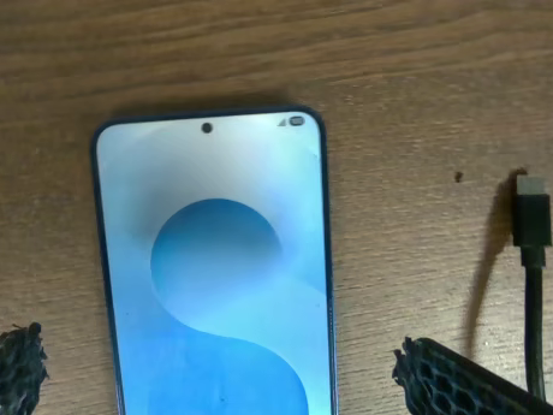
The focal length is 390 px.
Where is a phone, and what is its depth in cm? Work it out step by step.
Pixel: (210, 178)
Endpoints: (104, 279), (330, 269)
Size in the image = √((330 - 104)² + (279 - 269)²) = 226 px
Actual size ≈ 7.6 cm
Distance from the camera = focal length · actual size / size in the image = 390 · 7.6 / 226 = 13.1 cm
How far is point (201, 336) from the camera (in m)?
0.133
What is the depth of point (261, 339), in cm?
13.3
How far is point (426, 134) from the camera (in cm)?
13.6
